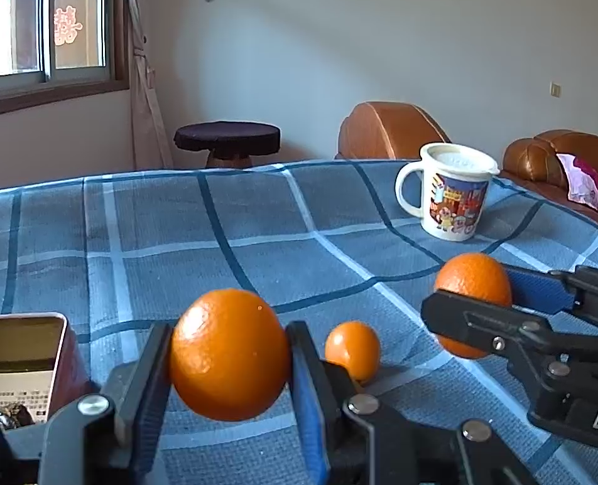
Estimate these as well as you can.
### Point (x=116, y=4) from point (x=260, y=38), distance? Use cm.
93.8 cm

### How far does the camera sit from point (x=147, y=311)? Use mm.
263 mm

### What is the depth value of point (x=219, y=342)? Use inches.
3.8 in

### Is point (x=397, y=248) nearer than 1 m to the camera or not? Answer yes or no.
yes

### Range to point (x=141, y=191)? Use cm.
37.5 cm

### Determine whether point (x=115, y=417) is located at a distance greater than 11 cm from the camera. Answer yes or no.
no

